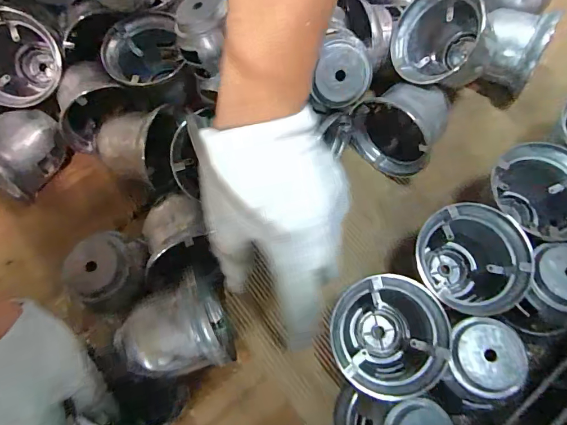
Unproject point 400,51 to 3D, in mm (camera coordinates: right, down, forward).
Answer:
(123, -170, 404)

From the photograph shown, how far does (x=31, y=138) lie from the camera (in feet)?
1.291

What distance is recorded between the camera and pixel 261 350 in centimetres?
38.1

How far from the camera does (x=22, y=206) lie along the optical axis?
0.435 metres

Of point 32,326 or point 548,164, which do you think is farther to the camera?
point 548,164

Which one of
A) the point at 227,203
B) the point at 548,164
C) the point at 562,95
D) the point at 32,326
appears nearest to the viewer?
the point at 227,203

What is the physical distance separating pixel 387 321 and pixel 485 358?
0.335ft

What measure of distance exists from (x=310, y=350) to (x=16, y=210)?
359 millimetres

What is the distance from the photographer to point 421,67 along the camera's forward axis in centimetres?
41.4

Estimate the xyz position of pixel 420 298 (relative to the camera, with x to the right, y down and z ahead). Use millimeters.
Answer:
(115, 72, 326)

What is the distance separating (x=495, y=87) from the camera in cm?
48.2

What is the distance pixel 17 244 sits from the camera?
0.429 m

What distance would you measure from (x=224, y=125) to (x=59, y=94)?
287mm

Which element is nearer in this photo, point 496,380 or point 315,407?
point 496,380

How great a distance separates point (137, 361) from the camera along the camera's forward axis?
0.310m

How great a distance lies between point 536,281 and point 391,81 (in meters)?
0.237

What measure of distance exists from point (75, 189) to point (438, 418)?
16.86 inches

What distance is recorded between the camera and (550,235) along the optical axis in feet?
1.081

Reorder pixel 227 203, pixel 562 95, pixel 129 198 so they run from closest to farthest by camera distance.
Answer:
pixel 227 203, pixel 129 198, pixel 562 95

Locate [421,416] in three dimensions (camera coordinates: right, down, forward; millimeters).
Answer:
(104, 154, 295)

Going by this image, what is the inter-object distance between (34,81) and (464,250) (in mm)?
533

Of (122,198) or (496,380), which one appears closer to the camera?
(496,380)

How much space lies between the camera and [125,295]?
13.59 inches
